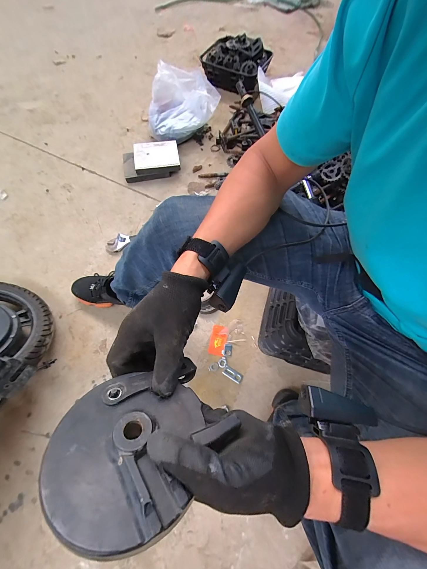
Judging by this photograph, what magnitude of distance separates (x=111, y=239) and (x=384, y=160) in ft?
2.746

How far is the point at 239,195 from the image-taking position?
0.992ft

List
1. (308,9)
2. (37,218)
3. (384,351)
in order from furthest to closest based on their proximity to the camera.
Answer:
(308,9), (37,218), (384,351)

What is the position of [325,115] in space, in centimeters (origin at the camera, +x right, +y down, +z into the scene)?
(11.3, -17.0, 22.5)

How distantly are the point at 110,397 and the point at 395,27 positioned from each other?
37.0 centimetres

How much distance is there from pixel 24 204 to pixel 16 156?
0.311 metres

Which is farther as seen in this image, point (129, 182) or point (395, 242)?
point (129, 182)

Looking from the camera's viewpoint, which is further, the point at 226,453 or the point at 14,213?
the point at 14,213

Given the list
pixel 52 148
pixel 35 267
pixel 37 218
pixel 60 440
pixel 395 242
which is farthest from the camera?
pixel 52 148

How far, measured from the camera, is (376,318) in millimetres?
338

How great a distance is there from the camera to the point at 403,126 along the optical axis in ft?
0.585

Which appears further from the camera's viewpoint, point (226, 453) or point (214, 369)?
point (214, 369)

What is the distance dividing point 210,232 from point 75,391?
661mm

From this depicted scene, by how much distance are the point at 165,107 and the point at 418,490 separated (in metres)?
1.332

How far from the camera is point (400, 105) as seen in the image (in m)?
0.176

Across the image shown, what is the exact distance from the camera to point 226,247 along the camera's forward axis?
0.289 metres

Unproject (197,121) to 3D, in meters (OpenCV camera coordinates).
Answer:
(-0.073, -0.725, 0.997)

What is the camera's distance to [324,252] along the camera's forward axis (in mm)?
388

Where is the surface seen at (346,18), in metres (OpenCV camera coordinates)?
(0.109, -0.218, 0.183)

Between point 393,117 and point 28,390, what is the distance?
3.090 ft

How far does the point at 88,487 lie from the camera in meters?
0.158

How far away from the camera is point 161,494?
0.532 feet

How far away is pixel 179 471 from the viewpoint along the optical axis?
0.528 feet
